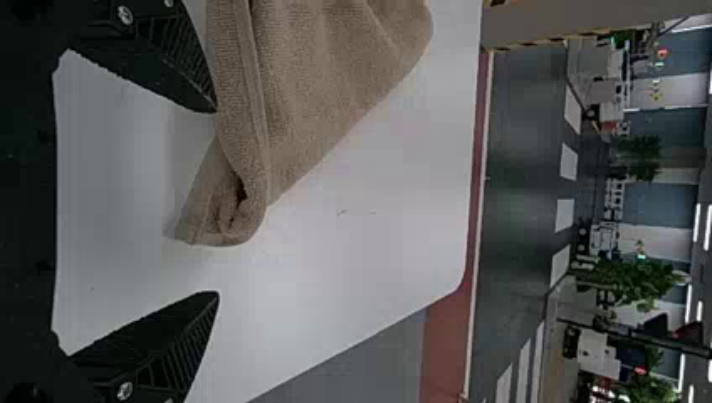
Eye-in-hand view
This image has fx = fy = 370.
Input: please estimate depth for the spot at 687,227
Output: About 10.059 meters
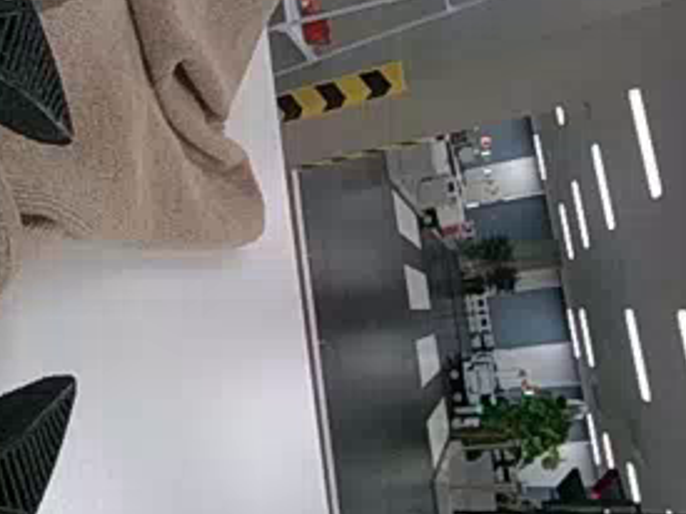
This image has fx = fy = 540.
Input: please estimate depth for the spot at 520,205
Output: About 11.738 meters
